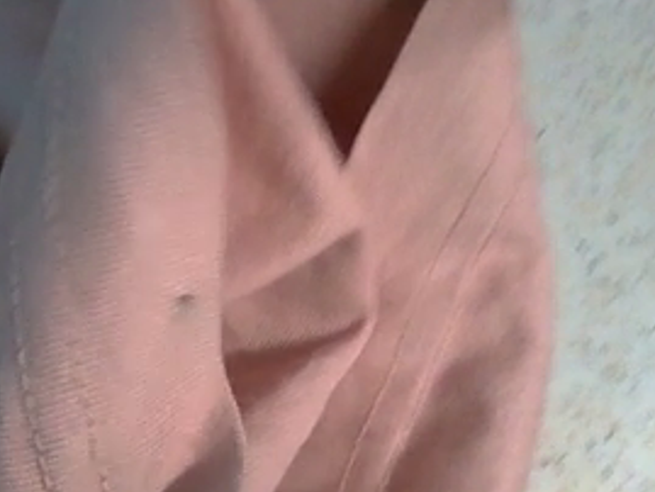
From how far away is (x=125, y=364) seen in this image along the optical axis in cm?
9.8

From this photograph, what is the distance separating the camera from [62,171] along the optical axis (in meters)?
0.101

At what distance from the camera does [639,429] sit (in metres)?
0.284

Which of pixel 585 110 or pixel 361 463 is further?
pixel 585 110

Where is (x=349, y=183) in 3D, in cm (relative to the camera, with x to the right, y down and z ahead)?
(0.3, -0.8, 13.2)

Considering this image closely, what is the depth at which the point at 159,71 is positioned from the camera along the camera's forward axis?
10.2 cm

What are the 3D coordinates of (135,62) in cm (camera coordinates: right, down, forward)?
(-2.1, -2.0, 10.2)

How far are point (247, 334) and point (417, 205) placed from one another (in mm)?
30

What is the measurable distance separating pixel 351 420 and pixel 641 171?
0.736 ft

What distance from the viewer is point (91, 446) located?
0.318ft

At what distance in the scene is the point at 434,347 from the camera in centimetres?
14.1

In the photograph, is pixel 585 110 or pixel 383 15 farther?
pixel 585 110

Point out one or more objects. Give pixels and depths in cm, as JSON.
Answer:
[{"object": "t-shirt", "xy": [132, 295], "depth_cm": 9.9}]

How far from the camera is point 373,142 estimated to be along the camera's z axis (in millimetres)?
135

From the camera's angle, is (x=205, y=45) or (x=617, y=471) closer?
(x=205, y=45)

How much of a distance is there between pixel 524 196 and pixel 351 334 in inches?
1.26

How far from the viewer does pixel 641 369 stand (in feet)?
0.967

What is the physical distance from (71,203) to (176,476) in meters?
0.032
